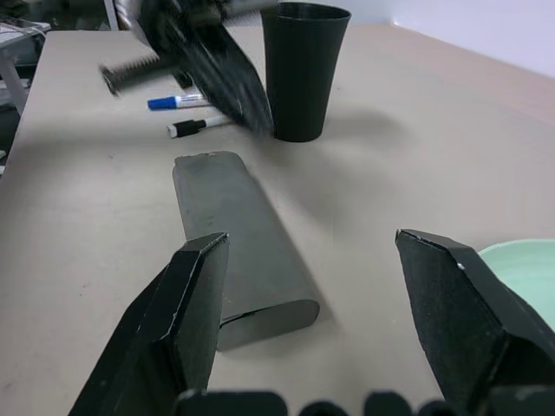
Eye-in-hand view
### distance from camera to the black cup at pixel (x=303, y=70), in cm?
28.4 cm

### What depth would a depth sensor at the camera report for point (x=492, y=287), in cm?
6.6 cm

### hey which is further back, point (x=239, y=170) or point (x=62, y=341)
Point (x=239, y=170)

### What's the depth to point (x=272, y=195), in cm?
27.3 cm

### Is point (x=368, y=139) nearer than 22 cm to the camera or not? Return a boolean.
False

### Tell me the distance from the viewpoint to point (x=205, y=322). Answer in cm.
7.7 cm

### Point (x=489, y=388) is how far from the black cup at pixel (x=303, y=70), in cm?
26.7 cm

